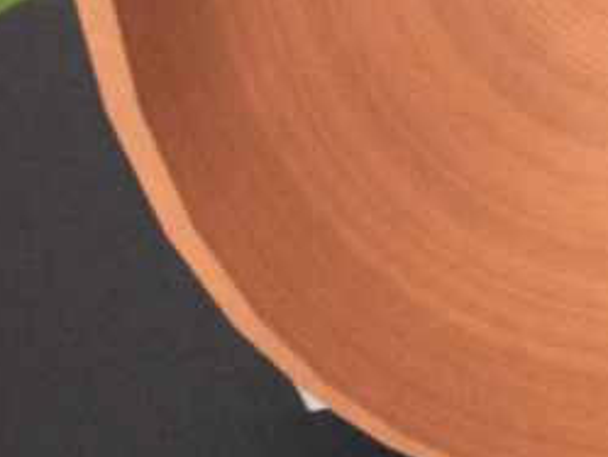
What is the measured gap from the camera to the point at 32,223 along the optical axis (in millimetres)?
184

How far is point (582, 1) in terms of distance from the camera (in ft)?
0.474

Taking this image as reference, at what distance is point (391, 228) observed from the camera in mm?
131

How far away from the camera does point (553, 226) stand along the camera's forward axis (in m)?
0.148

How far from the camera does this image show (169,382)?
214 mm

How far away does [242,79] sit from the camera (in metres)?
0.108

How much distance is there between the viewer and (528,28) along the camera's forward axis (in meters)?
0.145

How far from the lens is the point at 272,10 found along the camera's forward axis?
113 mm
